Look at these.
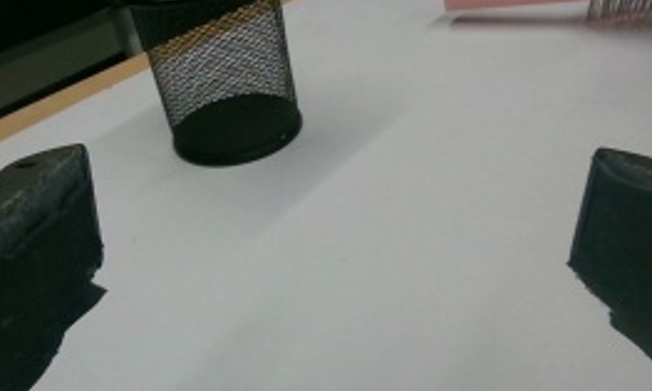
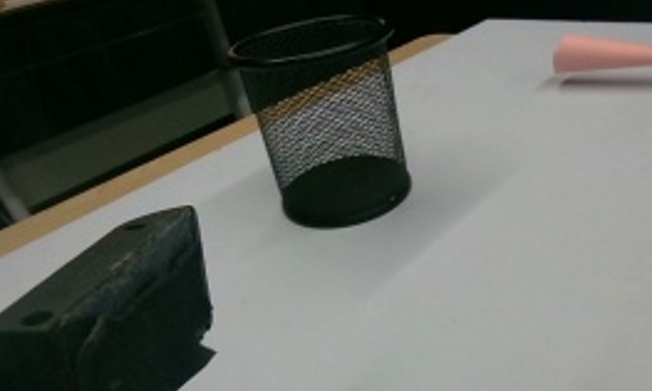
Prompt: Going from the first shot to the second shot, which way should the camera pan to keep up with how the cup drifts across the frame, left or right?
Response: right

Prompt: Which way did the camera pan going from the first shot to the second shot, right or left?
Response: left

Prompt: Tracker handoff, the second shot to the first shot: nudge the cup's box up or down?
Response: up

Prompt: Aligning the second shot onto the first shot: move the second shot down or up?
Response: up

